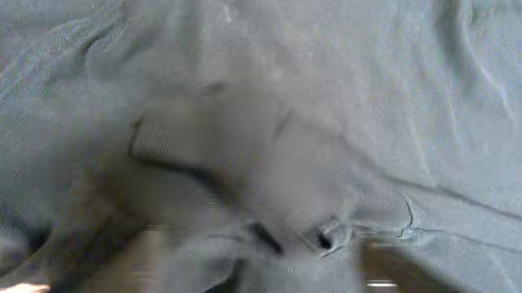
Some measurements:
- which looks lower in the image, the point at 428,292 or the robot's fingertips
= the point at 428,292
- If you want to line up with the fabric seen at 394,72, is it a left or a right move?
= right
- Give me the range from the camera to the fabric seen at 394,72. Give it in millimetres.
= 193
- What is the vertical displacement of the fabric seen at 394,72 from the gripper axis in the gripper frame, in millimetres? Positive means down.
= -36
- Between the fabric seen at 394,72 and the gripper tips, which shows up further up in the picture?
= the fabric seen at 394,72
